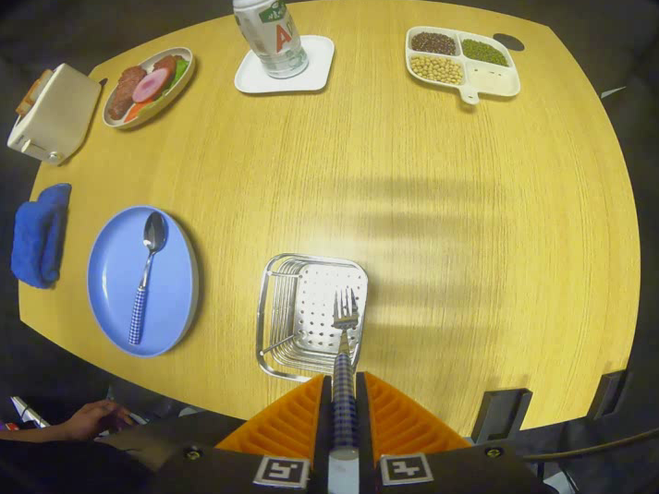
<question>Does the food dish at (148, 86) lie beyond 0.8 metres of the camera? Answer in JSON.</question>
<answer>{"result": false}</answer>
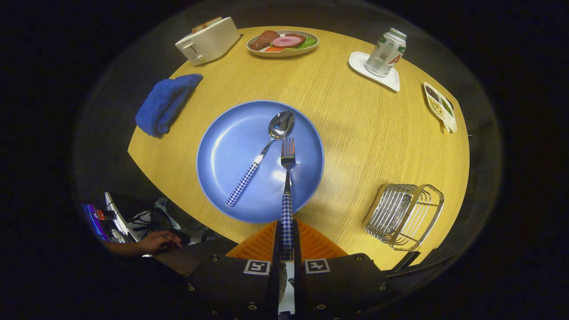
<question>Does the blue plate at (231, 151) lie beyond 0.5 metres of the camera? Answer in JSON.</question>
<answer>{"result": false}</answer>
